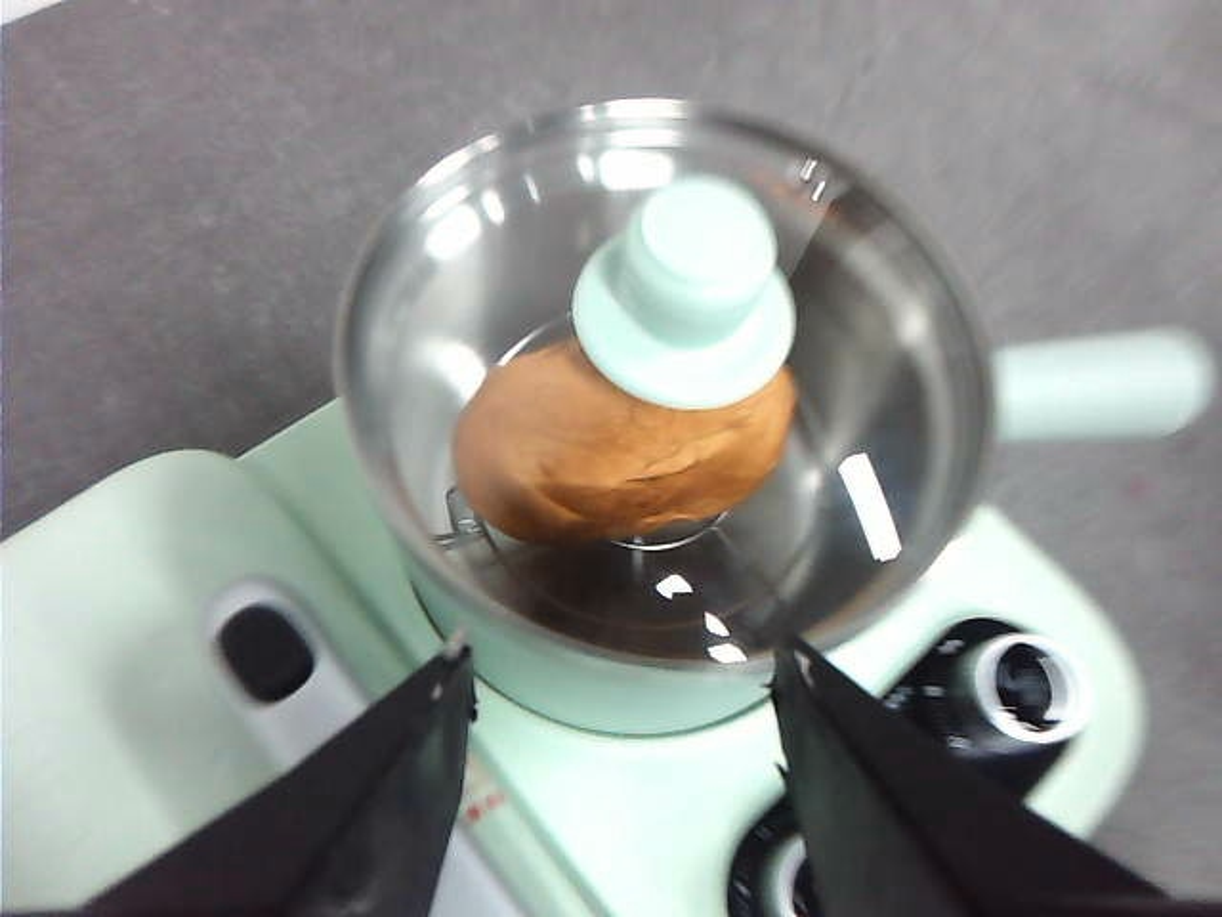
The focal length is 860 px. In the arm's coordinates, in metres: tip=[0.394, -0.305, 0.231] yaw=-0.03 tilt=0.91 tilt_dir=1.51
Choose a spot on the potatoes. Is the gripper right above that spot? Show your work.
Potatoes: pixel (621, 449)
Going straight down, the gripper lands at: (609, 830)
Offset right in the image ≈ 0.000 m
Offset up in the image ≈ 0.065 m
Image right, in the arm's axes = (cos(yaw), sin(yaw)) = (cos(-0.03), sin(-0.03)) = (1.000, -0.030)
Image up, in the arm's axes = (-sin(yaw), cos(yaw)) = (0.030, 1.000)
Move = offset right * image right + offset up * image up = 0.000 * (1.000, -0.030) + 0.065 * (0.030, 1.000) = (0.002, 0.065) m
Target = tip + move = (0.394, -0.305) + (0.002, 0.065) = (0.396, -0.240) m
Distance to move = sqrt(0.002^2 + 0.065^2) = 0.065 m
Lined up (within 0.02 m)? 0.065 >= 0.02, so no
